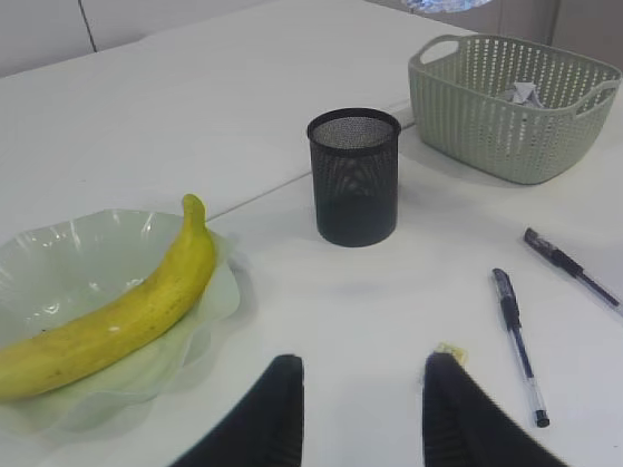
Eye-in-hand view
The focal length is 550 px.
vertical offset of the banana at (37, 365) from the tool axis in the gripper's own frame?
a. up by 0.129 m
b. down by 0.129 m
b. down by 0.129 m
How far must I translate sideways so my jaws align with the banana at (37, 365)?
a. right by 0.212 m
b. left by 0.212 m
b. left by 0.212 m
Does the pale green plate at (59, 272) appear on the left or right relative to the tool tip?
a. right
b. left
b. left
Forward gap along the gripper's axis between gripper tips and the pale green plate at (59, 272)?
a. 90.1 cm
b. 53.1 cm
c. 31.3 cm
c. 31.3 cm
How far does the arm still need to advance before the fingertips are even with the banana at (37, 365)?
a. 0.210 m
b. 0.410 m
a. 0.210 m
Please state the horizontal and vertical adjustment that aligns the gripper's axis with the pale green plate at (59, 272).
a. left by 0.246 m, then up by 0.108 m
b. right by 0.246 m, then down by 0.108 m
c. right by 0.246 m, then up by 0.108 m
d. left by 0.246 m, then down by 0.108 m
d. left by 0.246 m, then down by 0.108 m
